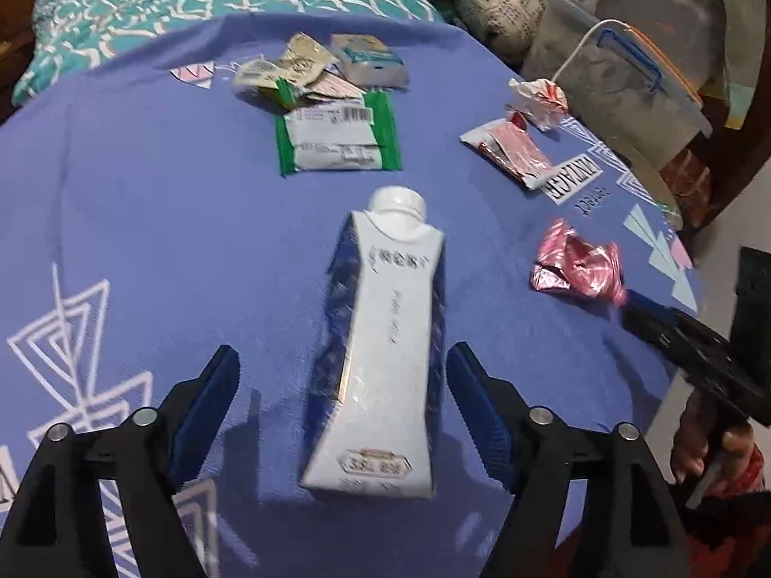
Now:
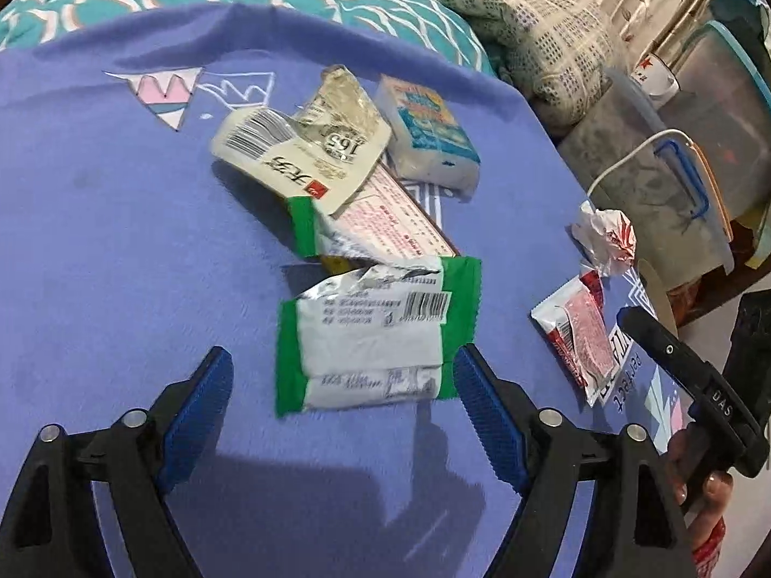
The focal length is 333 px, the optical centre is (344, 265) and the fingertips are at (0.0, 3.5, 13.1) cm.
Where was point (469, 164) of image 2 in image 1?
[394, 65]
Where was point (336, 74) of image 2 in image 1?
[297, 37]
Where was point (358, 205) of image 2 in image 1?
[315, 86]
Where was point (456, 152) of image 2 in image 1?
[383, 60]
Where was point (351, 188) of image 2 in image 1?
[309, 80]
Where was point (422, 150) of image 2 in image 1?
[358, 63]
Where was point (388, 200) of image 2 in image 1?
[336, 85]
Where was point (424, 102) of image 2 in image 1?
[361, 41]
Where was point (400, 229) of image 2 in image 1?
[342, 92]
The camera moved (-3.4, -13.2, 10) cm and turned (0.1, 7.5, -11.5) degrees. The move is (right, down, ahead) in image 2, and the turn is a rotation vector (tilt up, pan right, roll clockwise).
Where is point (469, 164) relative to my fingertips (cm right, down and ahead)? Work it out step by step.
Same point in image 1: (394, 65)
Lens distortion: too large to triangulate
Depth: about 22.1 cm
Right of the camera: about 9.1 cm
Down from the camera: about -7.4 cm
From the fingertips = (right, down, depth) - fingertips = (9.1, -7.4, 22.1) - (0.0, 3.5, 13.1) = (9.1, -10.9, 9.0) cm
Between the fingers? no
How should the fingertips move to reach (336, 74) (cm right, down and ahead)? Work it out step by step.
Same point in image 1: (297, 37)
Lens distortion: too large to triangulate
Depth: about 19.3 cm
Right of the camera: about -0.5 cm
Down from the camera: about -12.6 cm
From the fingertips = (right, down, depth) - fingertips = (-0.5, -12.6, 19.3) - (0.0, 3.5, 13.1) = (-0.5, -16.1, 6.2) cm
Between the fingers? no
